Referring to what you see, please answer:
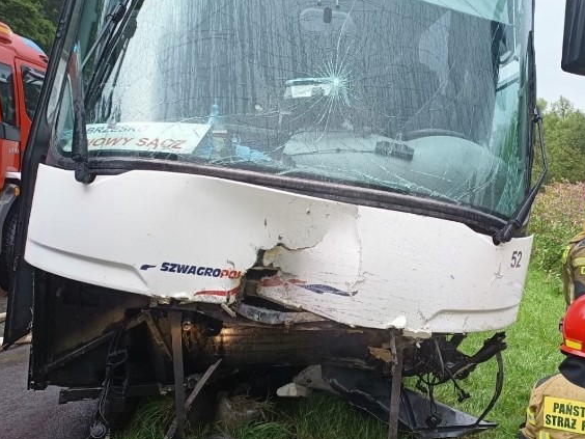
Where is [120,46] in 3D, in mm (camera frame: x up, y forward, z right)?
(709, 2700, -702)

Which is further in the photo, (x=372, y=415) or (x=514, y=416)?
(x=514, y=416)

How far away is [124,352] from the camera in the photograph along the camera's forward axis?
3040 millimetres

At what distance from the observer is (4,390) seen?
170 inches

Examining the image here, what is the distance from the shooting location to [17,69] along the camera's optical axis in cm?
797

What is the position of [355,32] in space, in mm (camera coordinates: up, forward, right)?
(784, 2690, 268)

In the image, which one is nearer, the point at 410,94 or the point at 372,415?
the point at 410,94

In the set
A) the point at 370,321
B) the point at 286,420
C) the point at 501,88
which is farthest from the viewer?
the point at 286,420

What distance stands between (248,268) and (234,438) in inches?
51.1

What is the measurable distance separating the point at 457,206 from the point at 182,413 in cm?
145

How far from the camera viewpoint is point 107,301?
3035mm

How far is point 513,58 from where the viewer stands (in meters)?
3.03

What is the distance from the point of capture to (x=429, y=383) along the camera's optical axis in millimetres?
3492

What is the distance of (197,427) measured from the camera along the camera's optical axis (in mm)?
3303

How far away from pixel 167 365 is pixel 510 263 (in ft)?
5.74

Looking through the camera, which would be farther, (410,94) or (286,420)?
(286,420)

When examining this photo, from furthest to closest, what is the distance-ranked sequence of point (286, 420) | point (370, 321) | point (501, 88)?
point (286, 420) → point (501, 88) → point (370, 321)

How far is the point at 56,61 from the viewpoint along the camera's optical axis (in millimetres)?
2973

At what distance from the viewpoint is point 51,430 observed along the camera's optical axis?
12.0ft

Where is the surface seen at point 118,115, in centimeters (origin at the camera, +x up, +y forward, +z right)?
(41, 262, -69)

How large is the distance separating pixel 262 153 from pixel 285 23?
589mm

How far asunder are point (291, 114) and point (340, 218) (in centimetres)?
50

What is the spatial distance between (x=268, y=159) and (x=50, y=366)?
1.53m
